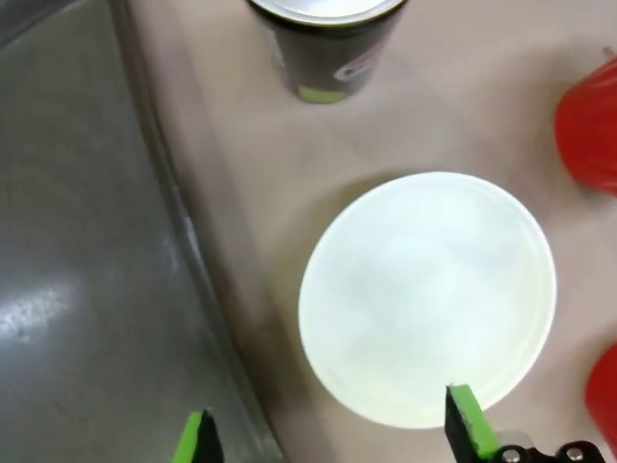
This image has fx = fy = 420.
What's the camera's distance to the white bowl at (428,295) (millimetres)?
Roughly 204 millimetres.
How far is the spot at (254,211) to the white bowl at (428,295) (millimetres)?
Roughly 95 millimetres.
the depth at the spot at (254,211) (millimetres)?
Roughly 203 millimetres.
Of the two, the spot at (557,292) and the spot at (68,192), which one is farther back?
The spot at (557,292).
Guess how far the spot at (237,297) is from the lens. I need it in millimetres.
Roughly 207 millimetres.
